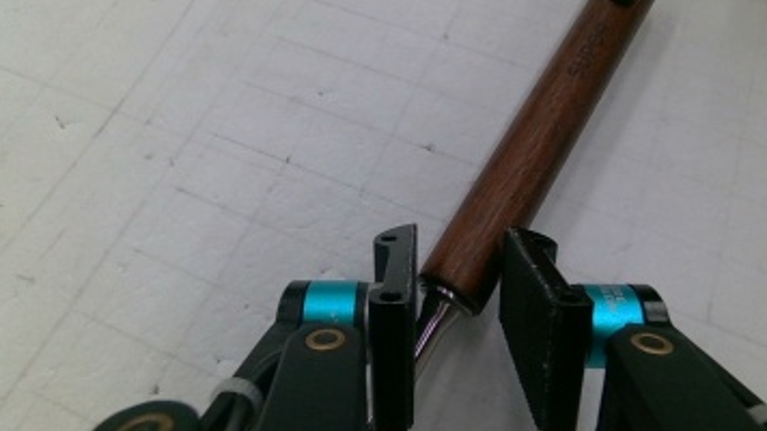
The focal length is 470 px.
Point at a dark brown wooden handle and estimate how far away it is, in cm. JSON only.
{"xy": [503, 201], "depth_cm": 10.0}
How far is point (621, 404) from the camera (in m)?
0.06
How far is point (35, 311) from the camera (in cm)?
11.7
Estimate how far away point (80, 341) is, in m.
0.11
